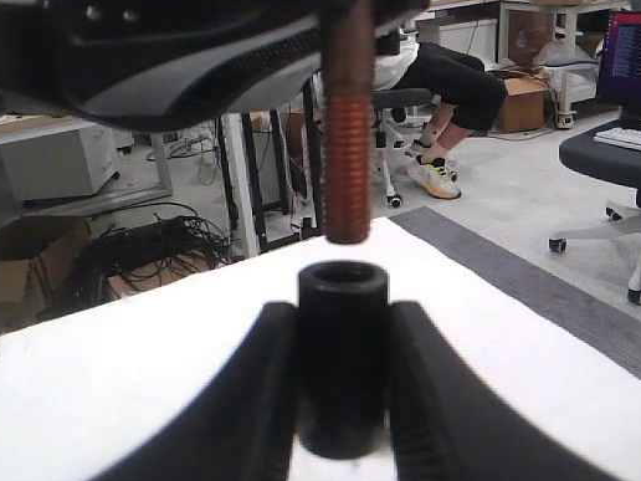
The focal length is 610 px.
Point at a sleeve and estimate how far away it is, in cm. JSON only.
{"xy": [343, 368], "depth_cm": 10.7}
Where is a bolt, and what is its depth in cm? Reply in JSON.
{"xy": [348, 134], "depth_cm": 10.2}
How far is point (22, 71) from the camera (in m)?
0.13
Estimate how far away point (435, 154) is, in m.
2.79
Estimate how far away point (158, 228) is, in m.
2.15
